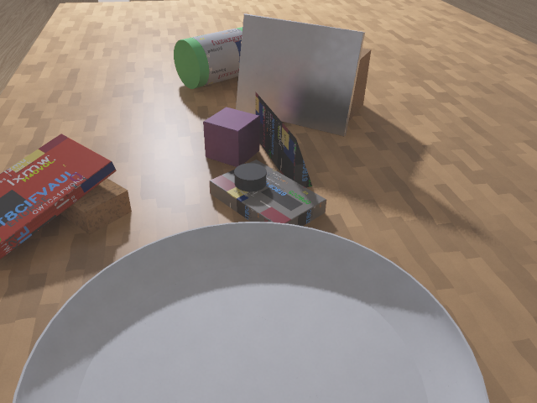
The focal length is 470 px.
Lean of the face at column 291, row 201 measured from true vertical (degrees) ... 90
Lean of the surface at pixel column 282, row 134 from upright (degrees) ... 0
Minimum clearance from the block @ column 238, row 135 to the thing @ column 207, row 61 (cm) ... 14.2
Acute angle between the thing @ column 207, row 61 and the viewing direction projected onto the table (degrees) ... 49
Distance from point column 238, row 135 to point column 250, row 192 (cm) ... 7.4
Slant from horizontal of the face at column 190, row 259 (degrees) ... 28
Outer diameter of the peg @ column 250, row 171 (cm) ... 3.0
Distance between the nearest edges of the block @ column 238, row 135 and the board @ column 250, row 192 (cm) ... 1.8
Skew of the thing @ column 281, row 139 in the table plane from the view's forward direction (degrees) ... 21
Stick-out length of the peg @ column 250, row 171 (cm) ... 1.3
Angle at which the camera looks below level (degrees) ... 35
